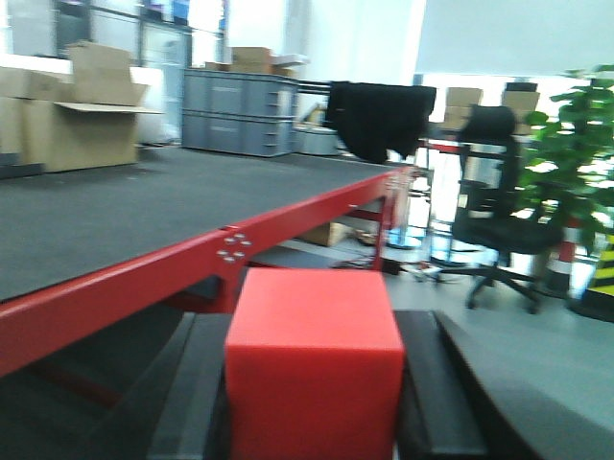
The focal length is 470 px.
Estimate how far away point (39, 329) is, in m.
0.755
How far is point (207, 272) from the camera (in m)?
1.121
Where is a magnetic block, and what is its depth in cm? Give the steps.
Location: (317, 354)
Opposite edges: (225, 364), (402, 364)
Apparent size = 402 - 225 = 177 px
Real size: about 3.3 cm
Distance = focal length * real size / apparent size = 470 * 3.3 / 177 = 8.8 cm
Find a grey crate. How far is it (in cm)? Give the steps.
Location: (252, 95)
Opposite edges: (183, 89), (295, 98)
Apparent size = sqrt((295 - 183)^2 + (98 - 89)^2) = 112 px
Real size: about 59.5 cm
Distance = focal length * real size / apparent size = 470 * 59.5 / 112 = 249.7 cm
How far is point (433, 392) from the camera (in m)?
0.084
